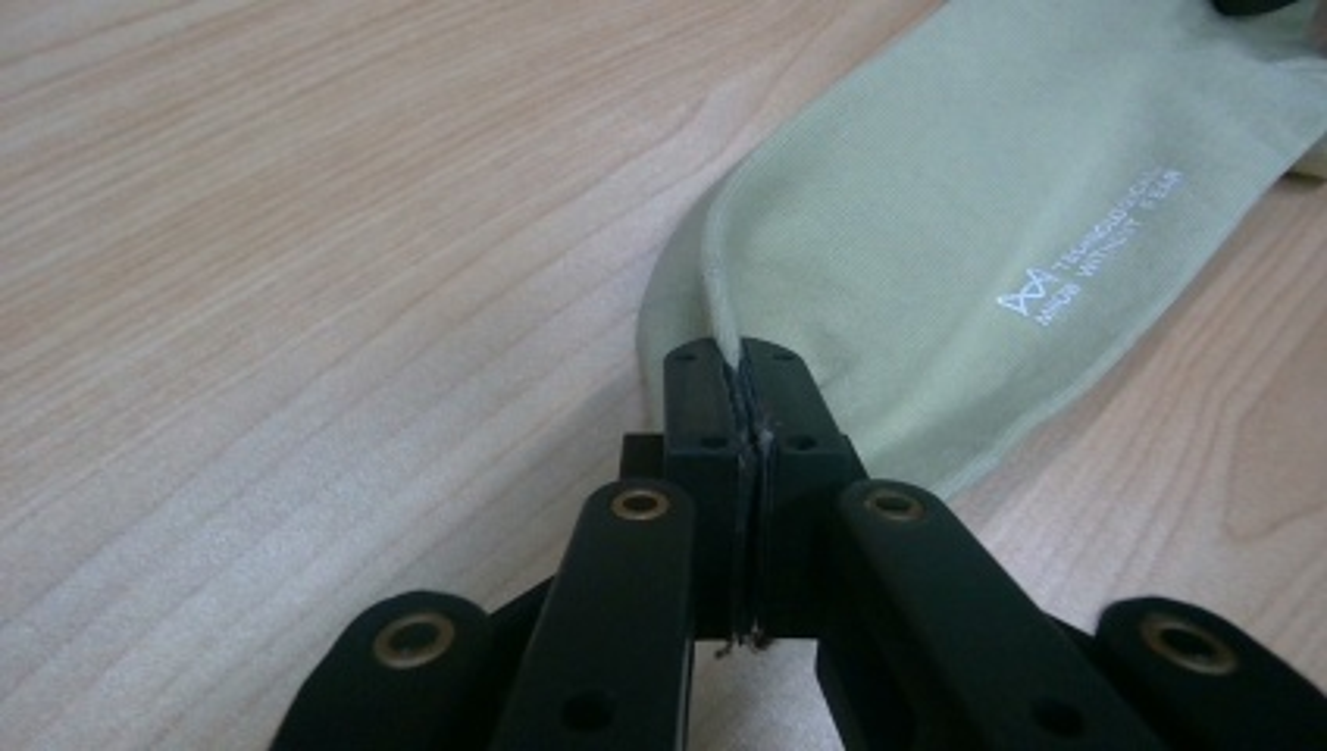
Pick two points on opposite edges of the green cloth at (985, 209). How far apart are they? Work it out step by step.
Real span ≈ 7.3 cm
Edge pixels: (868, 63), (1110, 363)
Apparent span = √((1110 - 868)² + (363 - 63)²) = 385 px
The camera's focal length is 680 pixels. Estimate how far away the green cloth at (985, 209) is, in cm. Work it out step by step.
Distance = focal length × real span / apparent span = 680 × 7.3 / 385 = 12.9 cm
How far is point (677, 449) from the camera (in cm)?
7.6
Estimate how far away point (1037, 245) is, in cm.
12.3
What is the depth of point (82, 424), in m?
0.109
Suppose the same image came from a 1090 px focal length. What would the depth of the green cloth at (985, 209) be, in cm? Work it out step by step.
Distance = focal length × real span / apparent span = 1090 × 7.3 / 385 = 20.7 cm
